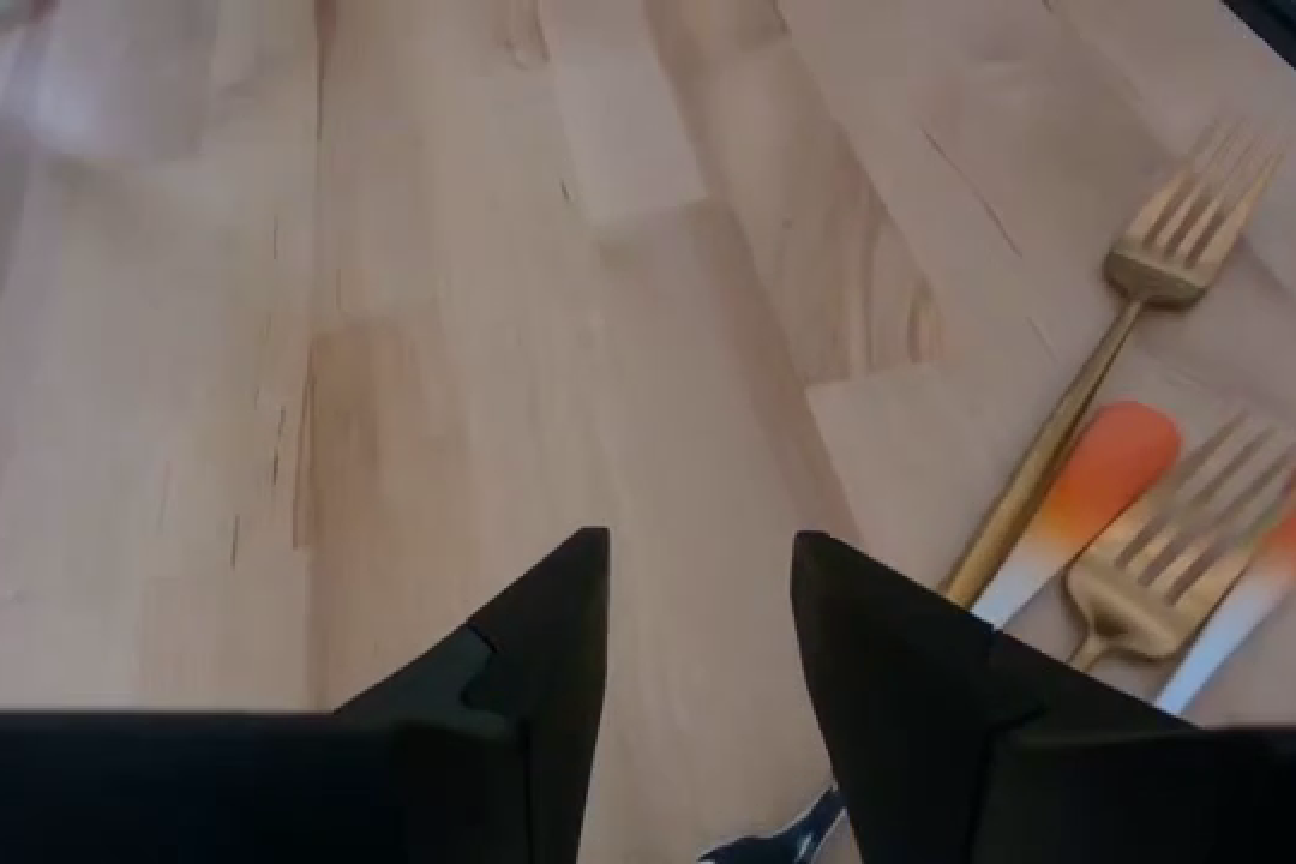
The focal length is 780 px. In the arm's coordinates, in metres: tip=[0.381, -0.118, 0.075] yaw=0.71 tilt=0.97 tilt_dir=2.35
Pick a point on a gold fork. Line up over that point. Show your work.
Gold fork: at (1158, 567)
Where the gripper would land: (727, 725)
Error right in the picture ≈ 0.103 m
Error up in the picture ≈ 0.032 m
Picture right, in the arm's axes = (cos(yaw), sin(yaw)) = (cos(0.71), sin(0.71)) = (0.758, 0.652)
Picture up, in the arm's axes = (-sin(yaw), cos(yaw)) = (-0.652, 0.758)
Move = error right · picture right + error up · picture up = 0.103 · (0.758, 0.652) + 0.032 · (-0.652, 0.758) = (0.057, 0.091) m
Goal = tip + move = (0.381, -0.118) + (0.057, 0.091) = (0.438, -0.027) m
Distance to move = √(0.057² + 0.091²) = 0.107 m
Lined up to begin with (within 0.02 m)? 0.107 ≥ 0.02, so no
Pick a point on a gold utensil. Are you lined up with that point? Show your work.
Gold utensil: at (1170, 255)
Where the gripper would land: (727, 725)
Error right in the picture ≈ 0.135 m
Error up in the picture ≈ 0.123 m
Picture right, in the arm's axes = (cos(yaw), sin(yaw)) = (cos(0.71), sin(0.71)) = (0.758, 0.652)
Picture up, in the arm's axes = (-sin(yaw), cos(yaw)) = (-0.652, 0.758)
Move = error right · picture right + error up · picture up = 0.135 · (0.758, 0.652) + 0.123 · (-0.652, 0.758) = (0.022, 0.181) m
Goal = tip + move = (0.381, -0.118) + (0.022, 0.181) = (0.403, 0.063) m
Distance to move = √(0.022² + 0.181²) = 0.182 m
Lined up (within 0.02 m)? 0.182 ≥ 0.02, so no
